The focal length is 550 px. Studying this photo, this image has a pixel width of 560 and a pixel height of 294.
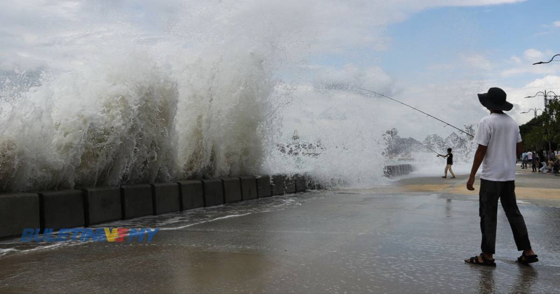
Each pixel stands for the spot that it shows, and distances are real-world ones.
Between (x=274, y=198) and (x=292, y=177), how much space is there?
2.15m

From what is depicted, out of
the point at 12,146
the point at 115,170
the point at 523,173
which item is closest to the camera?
the point at 12,146

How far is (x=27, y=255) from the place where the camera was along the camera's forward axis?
5.82 meters

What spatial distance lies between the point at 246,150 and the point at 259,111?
1.23 m

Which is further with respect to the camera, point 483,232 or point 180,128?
point 180,128

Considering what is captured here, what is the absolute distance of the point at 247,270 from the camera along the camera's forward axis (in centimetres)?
504

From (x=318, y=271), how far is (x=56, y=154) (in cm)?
488

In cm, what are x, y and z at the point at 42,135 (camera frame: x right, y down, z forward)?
(-339, -16, 792)

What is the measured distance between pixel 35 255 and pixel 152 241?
137cm

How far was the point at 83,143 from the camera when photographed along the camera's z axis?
8.68m

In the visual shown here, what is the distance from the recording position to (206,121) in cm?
1323

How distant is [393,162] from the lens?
4494cm

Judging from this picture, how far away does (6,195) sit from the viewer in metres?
6.86

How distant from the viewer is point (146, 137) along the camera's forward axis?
10367 millimetres

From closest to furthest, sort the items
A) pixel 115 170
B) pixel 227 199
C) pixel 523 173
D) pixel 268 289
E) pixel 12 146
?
1. pixel 268 289
2. pixel 12 146
3. pixel 115 170
4. pixel 227 199
5. pixel 523 173

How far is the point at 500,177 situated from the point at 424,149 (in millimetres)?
48486

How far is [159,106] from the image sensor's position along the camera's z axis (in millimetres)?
10766

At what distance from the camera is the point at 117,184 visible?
9.58m

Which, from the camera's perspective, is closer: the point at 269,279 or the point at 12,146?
the point at 269,279

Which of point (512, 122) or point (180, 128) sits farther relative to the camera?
point (180, 128)

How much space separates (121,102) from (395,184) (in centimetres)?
1252

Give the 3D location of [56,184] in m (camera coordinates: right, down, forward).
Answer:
(-3.35, 0.56, 8.31)

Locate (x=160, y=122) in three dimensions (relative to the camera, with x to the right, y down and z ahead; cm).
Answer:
(-233, -49, 1083)
